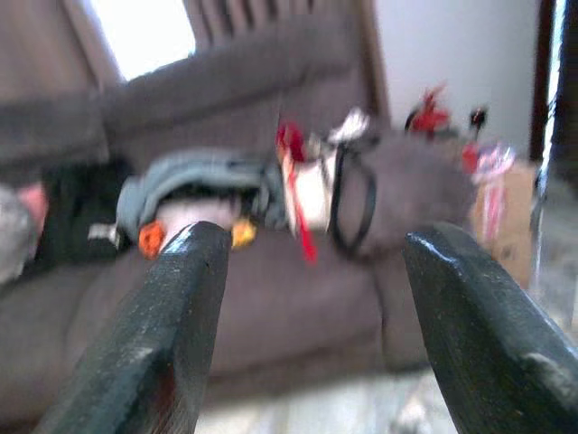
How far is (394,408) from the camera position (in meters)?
0.913

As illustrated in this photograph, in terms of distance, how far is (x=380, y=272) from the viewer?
2.687 feet

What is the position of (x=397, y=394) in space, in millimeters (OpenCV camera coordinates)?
(272, 454, 942)

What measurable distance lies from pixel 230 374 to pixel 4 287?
2.241 ft

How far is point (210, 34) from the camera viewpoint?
136.8 cm

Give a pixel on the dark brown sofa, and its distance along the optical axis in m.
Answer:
[298,298], 0.803 m

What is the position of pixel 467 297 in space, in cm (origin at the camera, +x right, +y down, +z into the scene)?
(3.2, 1.4, 6.7)

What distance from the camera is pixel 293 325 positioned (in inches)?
32.26

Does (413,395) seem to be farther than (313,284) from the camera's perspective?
Yes

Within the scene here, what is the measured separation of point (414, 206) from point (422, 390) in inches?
20.42

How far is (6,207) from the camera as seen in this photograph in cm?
99.4

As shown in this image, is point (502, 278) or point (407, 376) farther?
point (407, 376)

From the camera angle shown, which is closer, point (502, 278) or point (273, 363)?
point (502, 278)

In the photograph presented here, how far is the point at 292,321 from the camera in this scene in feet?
2.673

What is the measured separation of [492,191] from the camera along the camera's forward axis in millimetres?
968

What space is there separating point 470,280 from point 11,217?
1.231 m

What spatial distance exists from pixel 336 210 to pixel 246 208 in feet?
0.870

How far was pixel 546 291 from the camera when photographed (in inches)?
43.43
